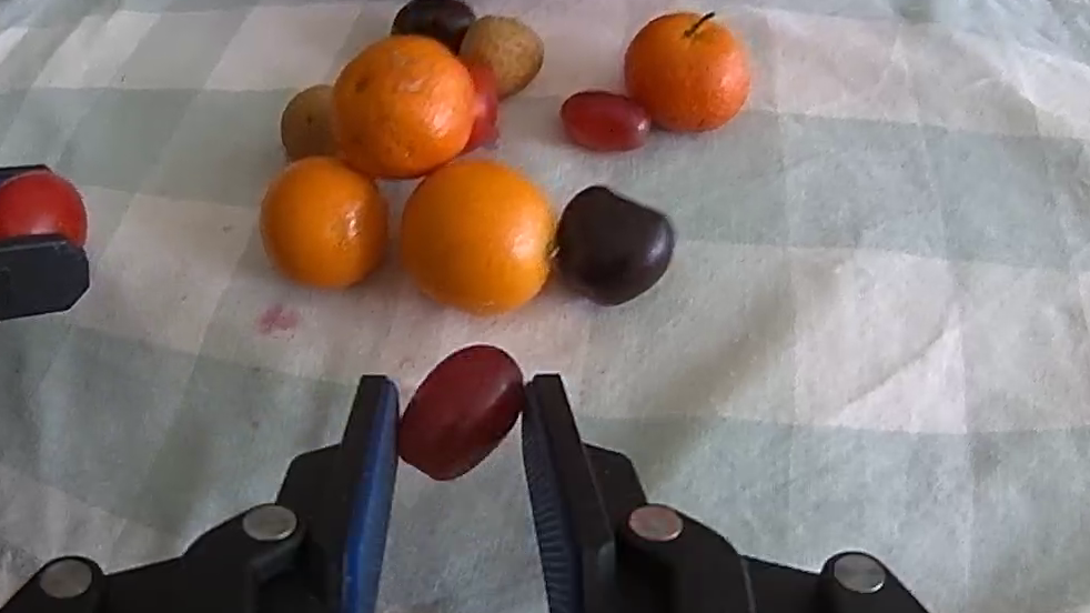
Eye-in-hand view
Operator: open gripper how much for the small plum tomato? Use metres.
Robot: 0.018 m
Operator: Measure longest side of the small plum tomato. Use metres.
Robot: 0.027 m
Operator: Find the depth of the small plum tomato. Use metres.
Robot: 0.117 m
